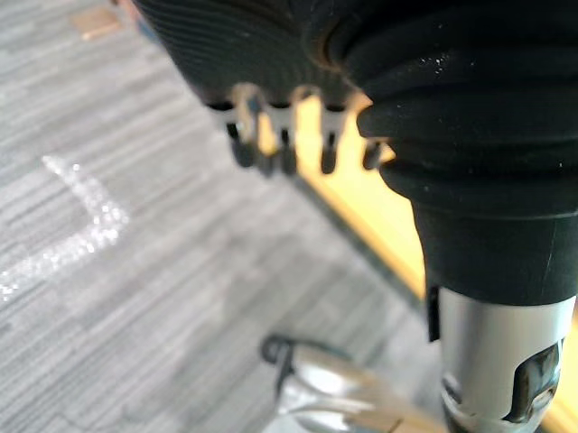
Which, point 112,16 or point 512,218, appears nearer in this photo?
point 512,218

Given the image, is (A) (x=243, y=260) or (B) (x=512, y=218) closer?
(B) (x=512, y=218)

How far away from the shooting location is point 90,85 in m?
0.72

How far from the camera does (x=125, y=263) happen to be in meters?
0.55

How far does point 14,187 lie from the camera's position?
1.895 feet

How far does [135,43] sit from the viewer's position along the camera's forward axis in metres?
0.79

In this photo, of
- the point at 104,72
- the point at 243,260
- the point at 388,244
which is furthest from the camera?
the point at 104,72

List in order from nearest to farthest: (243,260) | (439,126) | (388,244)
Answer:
1. (439,126)
2. (388,244)
3. (243,260)

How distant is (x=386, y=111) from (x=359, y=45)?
1.5cm

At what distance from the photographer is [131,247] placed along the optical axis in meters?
0.56

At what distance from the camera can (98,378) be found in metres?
0.47

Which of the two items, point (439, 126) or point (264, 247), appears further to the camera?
point (264, 247)

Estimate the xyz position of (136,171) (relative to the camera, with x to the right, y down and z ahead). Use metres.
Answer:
(-0.370, -0.125, 0.632)

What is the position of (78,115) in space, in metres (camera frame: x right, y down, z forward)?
(-0.540, -0.271, 0.672)

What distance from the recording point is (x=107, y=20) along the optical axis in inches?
32.24

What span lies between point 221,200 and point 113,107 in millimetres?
387

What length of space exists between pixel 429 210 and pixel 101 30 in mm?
1112

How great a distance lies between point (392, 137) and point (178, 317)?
0.56 metres

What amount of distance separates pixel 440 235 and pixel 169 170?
26.69 inches

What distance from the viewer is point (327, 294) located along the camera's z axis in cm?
58.2

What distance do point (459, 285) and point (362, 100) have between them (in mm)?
75

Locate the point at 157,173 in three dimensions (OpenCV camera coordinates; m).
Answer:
(-0.325, -0.122, 0.637)

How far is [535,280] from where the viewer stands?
62 mm
